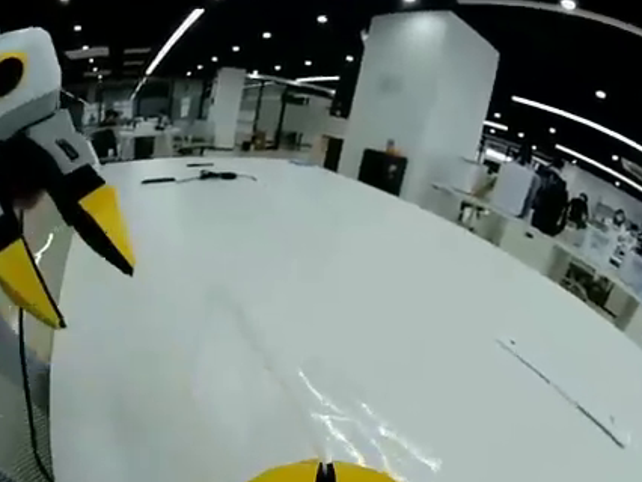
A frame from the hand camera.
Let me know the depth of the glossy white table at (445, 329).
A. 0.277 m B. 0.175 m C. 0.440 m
C
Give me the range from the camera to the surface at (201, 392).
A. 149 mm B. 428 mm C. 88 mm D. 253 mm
D
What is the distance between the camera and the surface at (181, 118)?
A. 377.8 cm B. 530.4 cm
B
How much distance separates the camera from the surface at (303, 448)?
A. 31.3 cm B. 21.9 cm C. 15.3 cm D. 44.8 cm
B
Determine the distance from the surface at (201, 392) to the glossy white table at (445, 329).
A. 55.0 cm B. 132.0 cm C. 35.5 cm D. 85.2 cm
C
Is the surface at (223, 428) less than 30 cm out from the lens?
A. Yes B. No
A
